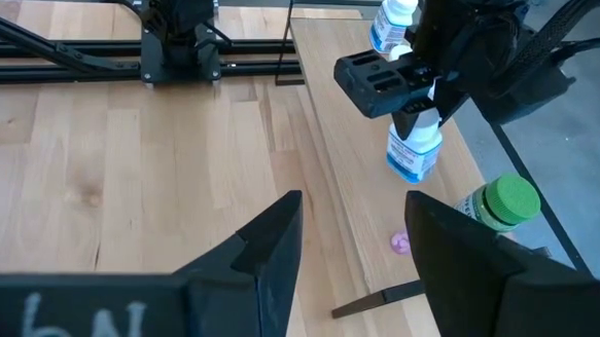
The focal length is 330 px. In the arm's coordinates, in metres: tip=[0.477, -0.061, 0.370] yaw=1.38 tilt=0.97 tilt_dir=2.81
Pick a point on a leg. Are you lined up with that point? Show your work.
Leg: at (398, 292)
Where the gripper would land, going straight down: (267, 328)
Error right in the image: about 0.101 m
Error up in the image: about 0.013 m
Image right, in the arm's axes = (cos(yaw), sin(yaw)) = (cos(1.38), sin(1.38)) = (0.190, 0.982)
Image up, in the arm's axes = (-sin(yaw), cos(yaw)) = (-0.982, 0.190)
Move = error right * image right + error up * image up = 0.101 * (0.190, 0.982) + 0.013 * (-0.982, 0.190) = (0.006, 0.102) m
New position = tip + move = (0.477, -0.061) + (0.006, 0.102) = (0.483, 0.041) m
Distance to move = sqrt(0.006^2 + 0.102^2) = 0.102 m
Lined up (within 0.02 m)? 0.102 >= 0.02, so no
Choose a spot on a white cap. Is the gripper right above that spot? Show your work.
White cap: at (403, 1)
Where the gripper would land, going straight down: (267, 328)
Error right in the image: about 0.136 m
Error up in the image: about 0.382 m
Image right, in the arm's axes = (cos(yaw), sin(yaw)) = (cos(1.38), sin(1.38)) = (0.190, 0.982)
Image up, in the arm's axes = (-sin(yaw), cos(yaw)) = (-0.982, 0.190)
Move = error right * image right + error up * image up = 0.136 * (0.190, 0.982) + 0.382 * (-0.982, 0.190) = (-0.349, 0.206) m
New position = tip + move = (0.477, -0.061) + (-0.349, 0.206) = (0.128, 0.145) m
Distance to move = sqrt((-0.349)^2 + 0.206^2) = 0.405 m
Lined up (within 0.02 m)? 0.405 >= 0.02, so no
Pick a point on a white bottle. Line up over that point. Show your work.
White bottle: at (394, 19)
Where the gripper would land, going straight down: (267, 328)
Error right in the image: about 0.130 m
Error up in the image: about 0.371 m
Image right, in the arm's axes = (cos(yaw), sin(yaw)) = (cos(1.38), sin(1.38)) = (0.190, 0.982)
Image up, in the arm's axes = (-sin(yaw), cos(yaw)) = (-0.982, 0.190)
Move = error right * image right + error up * image up = 0.130 * (0.190, 0.982) + 0.371 * (-0.982, 0.190) = (-0.340, 0.198) m
New position = tip + move = (0.477, -0.061) + (-0.340, 0.198) = (0.137, 0.137) m
Distance to move = sqrt((-0.340)^2 + 0.198^2) = 0.393 m
Already lined up (within 0.02 m)? 0.393 >= 0.02, so no
